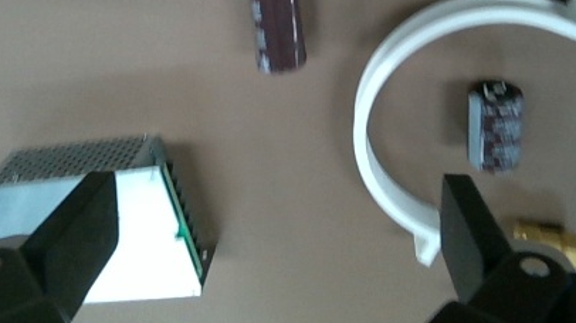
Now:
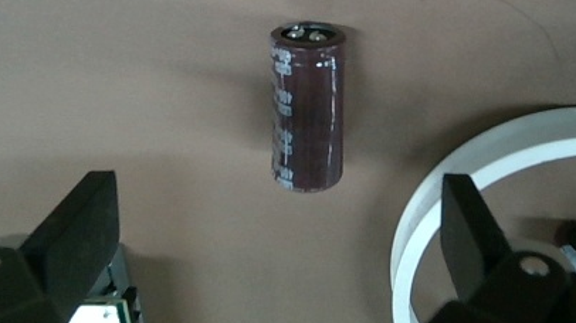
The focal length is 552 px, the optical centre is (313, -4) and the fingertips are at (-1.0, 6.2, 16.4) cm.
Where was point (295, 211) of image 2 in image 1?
[280, 94]
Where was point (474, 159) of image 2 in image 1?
[400, 36]
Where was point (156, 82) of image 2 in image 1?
[166, 11]
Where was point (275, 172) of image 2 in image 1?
[257, 63]
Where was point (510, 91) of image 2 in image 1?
out of view
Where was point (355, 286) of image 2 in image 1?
[331, 143]
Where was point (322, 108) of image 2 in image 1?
[283, 13]
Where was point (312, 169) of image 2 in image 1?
[282, 57]
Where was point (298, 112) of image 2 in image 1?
[266, 18]
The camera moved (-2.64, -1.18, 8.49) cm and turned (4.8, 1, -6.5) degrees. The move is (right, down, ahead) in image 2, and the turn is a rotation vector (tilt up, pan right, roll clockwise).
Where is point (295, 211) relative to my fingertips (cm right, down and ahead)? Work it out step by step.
Match in image 1: (280, 94)
Lens distortion: small
Corrected for the turn = (280, 94) rotated by (-4.8, -1, 6.5) degrees = (256, 138)
Disparity in y = 138 − 211 = -73 px
Pixels from centre = 138 − (-4) = 142 px
Depth = (focal length × move down − pixels from centre × move ahead) / disparity = (552 × (-1.18) − 142 × 8.49) / (-73) = (-651.36 − 1205.58) / (-73) = -1856.94 / (-73) = 25.4 cm
Right of the camera = (x − centre x) × depth / focal length = (295 − 313) × 25.4 / 552 = -0.8 cm
Down from the camera = (y − centre y) × depth / focal length = (211 − (-4)) × 25.4 / 552 = 9.9 cm
From the fingertips = (right, down, depth) − fingertips = (-0.8, 9.9, 25.4) − (-1.0, 6.2, 16.4) = (0.2, 3.7, 9.0) cm
Between the fingers? no
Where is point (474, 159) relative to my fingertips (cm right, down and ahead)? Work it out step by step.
Match in image 1: (400, 36)
Lens distortion: small
Corrected for the turn = (400, 36) rotated by (-4.8, -1, 6.5) degrees = (383, 92)
Disparity in x = 383 − 474 = -91 px
Pixels from centre = 383 − 313 = 70 px
Depth = (focal length × move right − pixels from centre × move ahead) / disparity = (552 × (-2.64) − 70 × 8.49) / (-91) = (-1457.28 − 594.3) / (-91) = -2051.58 / (-91) = 22.5 cm
Right of the camera = (x − centre x) × depth / focal length = (474 − 313) × 22.5 / 552 = 6.6 cm
Down from the camera = (y − centre y) × depth / focal length = (159 − (-4)) × 22.5 / 552 = 6.6 cm
From the fingertips = (right, down, depth) − fingertips = (6.6, 6.6, 22.5) − (-1.0, 6.2, 16.4) = (7.6, 0.4, 6.1) cm
Between the fingers? no
